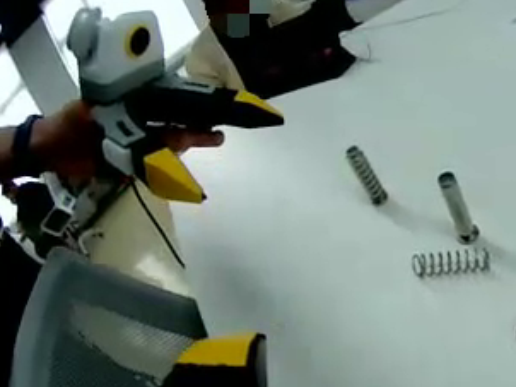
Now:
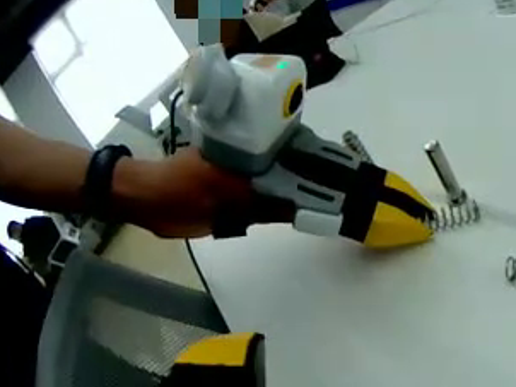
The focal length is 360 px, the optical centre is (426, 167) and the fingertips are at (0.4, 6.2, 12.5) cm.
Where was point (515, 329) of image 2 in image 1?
out of view
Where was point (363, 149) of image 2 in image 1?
[368, 168]
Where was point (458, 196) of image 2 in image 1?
[469, 232]
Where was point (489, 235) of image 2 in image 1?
[500, 284]
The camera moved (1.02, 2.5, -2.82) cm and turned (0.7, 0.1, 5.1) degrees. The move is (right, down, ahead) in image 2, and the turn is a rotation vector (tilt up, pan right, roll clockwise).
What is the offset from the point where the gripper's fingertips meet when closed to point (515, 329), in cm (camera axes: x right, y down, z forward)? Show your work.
Same point in image 1: out of view, so can't triangulate
Depth ≈ 18.7 cm
Right of the camera ≈ 5.0 cm
Down from the camera ≈ 9.3 cm
From the fingertips = (right, down, depth) - fingertips = (5.0, 9.3, 18.7) - (0.4, 6.2, 12.5) = (4.6, 3.1, 6.2) cm
Between the fingers? no
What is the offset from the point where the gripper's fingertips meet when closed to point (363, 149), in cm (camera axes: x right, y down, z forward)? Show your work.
Same point in image 1: (368, 168)
Lens distortion: small
Without the rotation = (368, 168) rotated by (-0.7, -0.1, -5.1) degrees = (368, 178)
Parallax in y = 178 - 149 = 29 px
Pixels from centre = 178 - 167 = 11 px
Depth = (focal length * move down - pixels from centre * move ahead) / parallax = (360 * 2.5 - 11 * (-2.82)) / 29 = (900 - (-31.02)) / 29 = 931.02 / 29 = 32.1 cm
Right of the camera ≈ -5.8 cm
Down from the camera ≈ -1.6 cm
From the fingertips = (right, down, depth) - fingertips = (-5.8, -1.6, 32.1) - (0.4, 6.2, 12.5) = (-6.2, -7.8, 19.6) cm
Between the fingers? no
